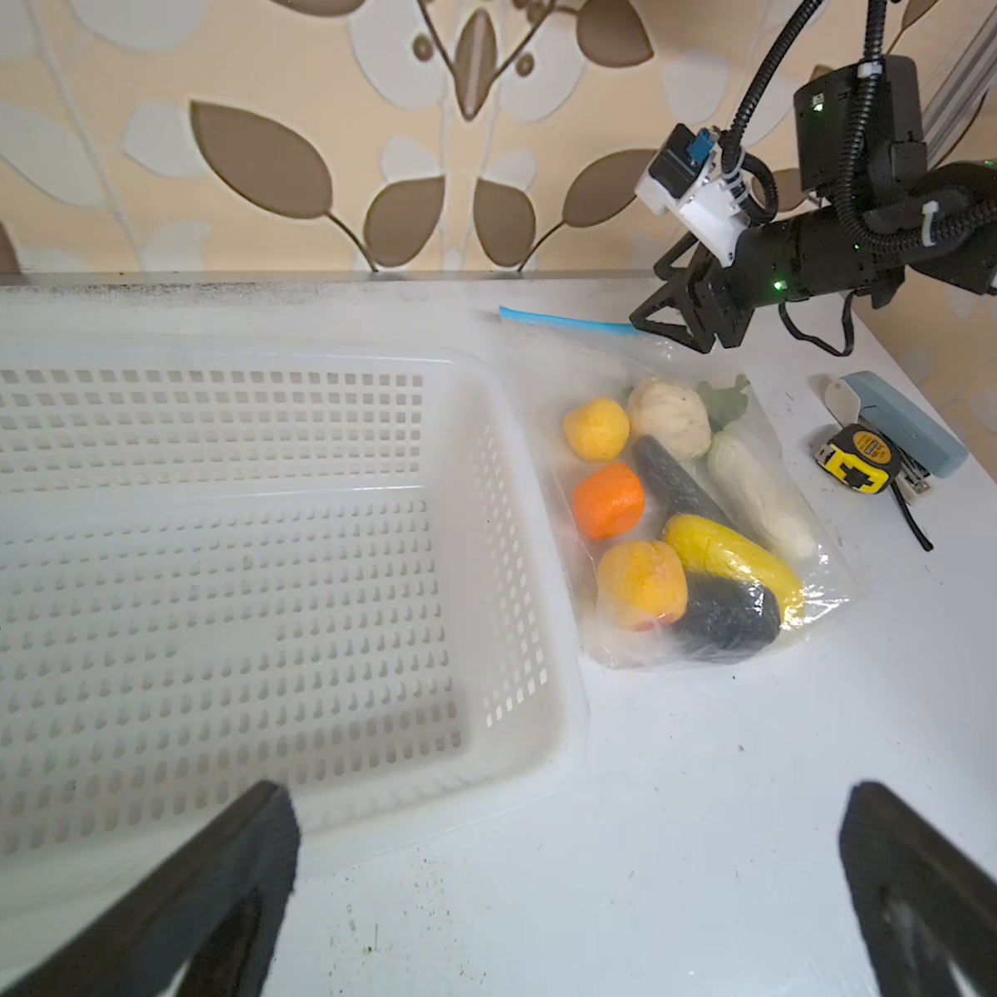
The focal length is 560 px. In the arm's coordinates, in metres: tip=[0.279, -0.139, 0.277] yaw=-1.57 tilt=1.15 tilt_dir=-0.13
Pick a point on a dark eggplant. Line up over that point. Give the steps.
Dark eggplant: pixel (725, 617)
Spot straight below the gripper: (419, 921)
Gap right in the image: about 0.179 m
Gap up in the image: about 0.161 m
Image right, in the arm's axes = (cos(yaw), sin(yaw)) = (cos(-1.57), sin(-1.57)) = (0.001, -1.000)
Image up, in the arm's axes = (-sin(yaw), cos(yaw)) = (1.000, 0.001)
Move = gap right * image right + gap up * image up = 0.179 * (0.001, -1.000) + 0.161 * (1.000, 0.001) = (0.161, -0.179) m
Target = tip + move = (0.279, -0.139) + (0.161, -0.179) = (0.440, -0.318) m
Length of the move = sqrt(0.161^2 + (-0.179)^2) = 0.241 m
Lined up to begin with (within 0.02 m)? 0.241 >= 0.02, so no
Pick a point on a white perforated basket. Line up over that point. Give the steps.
White perforated basket: pixel (208, 518)
Spot straight below the gripper: (419, 921)
Gap right in the image: about -0.170 m
Gap up in the image: about 0.200 m
Image right, in the arm's axes = (cos(yaw), sin(yaw)) = (cos(-1.57), sin(-1.57)) = (0.001, -1.000)
Image up, in the arm's axes = (-sin(yaw), cos(yaw)) = (1.000, 0.001)
Move = gap right * image right + gap up * image up = -0.170 * (0.001, -1.000) + 0.200 * (1.000, 0.001) = (0.200, 0.170) m
Target = tip + move = (0.279, -0.139) + (0.200, 0.170) = (0.479, 0.031) m
Length of the move = sqrt(0.200^2 + 0.170^2) = 0.262 m
Lined up to begin with (within 0.02 m)? 0.262 >= 0.02, so no
